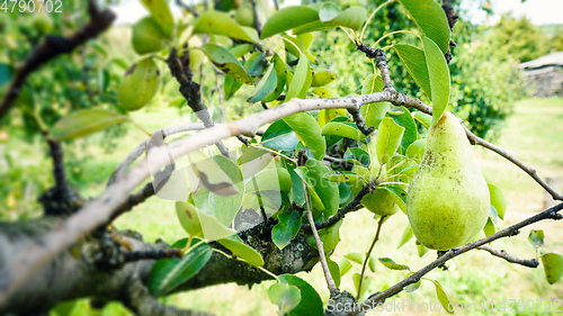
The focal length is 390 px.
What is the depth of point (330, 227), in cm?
39.5
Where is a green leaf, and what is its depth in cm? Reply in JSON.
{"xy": [437, 78], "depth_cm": 25.7}
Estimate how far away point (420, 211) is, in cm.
30.5
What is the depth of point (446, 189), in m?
0.303
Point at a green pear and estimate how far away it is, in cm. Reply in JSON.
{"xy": [447, 189], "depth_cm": 30.3}
